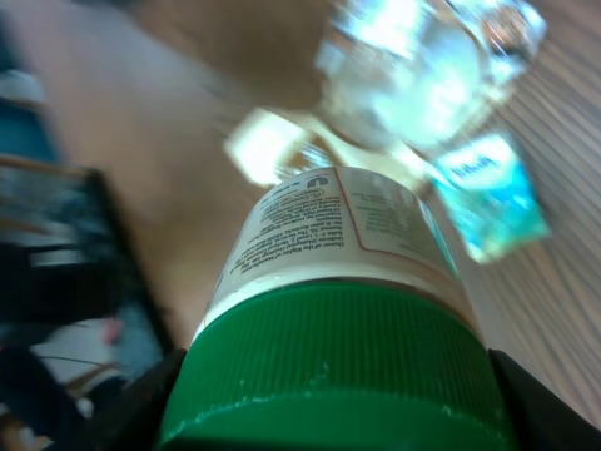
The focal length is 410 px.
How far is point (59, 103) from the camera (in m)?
0.56
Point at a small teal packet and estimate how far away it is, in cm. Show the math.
Position in the image: (483, 187)
Endpoints: (465, 144), (514, 247)
Size in pixels = √((514 − 465)² + (247 − 144)²) = 114 px
Actual size ≈ 7.2 cm
Distance = focal length × actual size ÷ size in pixels = 410 × 7.2 ÷ 114 = 25.9 cm
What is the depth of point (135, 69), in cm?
48.2
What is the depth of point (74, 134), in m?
0.55
